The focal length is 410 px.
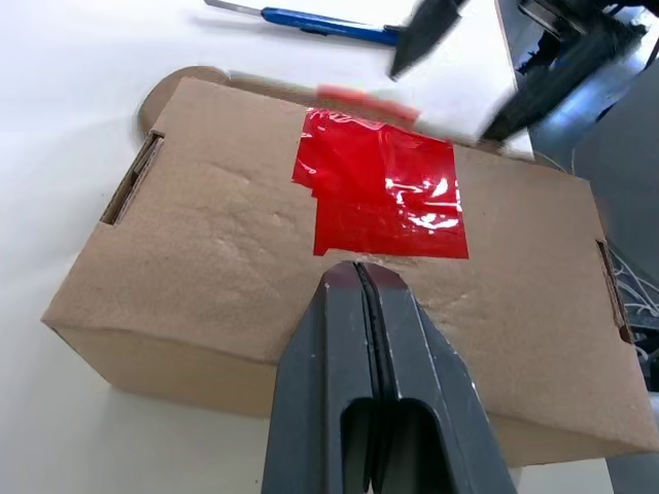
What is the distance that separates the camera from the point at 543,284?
0.121 metres

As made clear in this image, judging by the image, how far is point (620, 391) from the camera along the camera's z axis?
10.7 cm

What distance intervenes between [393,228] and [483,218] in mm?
33

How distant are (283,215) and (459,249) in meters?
0.053

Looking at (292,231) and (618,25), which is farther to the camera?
(618,25)

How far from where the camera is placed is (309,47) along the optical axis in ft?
0.869

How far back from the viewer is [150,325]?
0.294 ft

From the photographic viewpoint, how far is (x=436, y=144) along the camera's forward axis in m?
0.147

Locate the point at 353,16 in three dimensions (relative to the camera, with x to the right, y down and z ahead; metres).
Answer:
(0.018, -0.168, 0.292)

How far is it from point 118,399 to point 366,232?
9.1 centimetres

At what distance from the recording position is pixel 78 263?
0.303ft

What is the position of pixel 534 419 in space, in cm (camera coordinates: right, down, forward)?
(5.1, 4.2, 9.9)

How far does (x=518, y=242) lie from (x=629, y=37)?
11.2 centimetres

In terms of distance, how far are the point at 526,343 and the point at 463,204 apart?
0.048 m

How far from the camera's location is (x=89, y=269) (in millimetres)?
92

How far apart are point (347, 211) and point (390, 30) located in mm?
212

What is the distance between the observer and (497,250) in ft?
0.409

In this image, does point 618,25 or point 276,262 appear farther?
point 618,25

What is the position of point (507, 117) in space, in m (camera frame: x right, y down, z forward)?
(0.072, -0.053, 0.162)

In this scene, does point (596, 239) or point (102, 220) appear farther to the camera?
point (596, 239)

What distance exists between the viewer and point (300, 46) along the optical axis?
10.40 inches
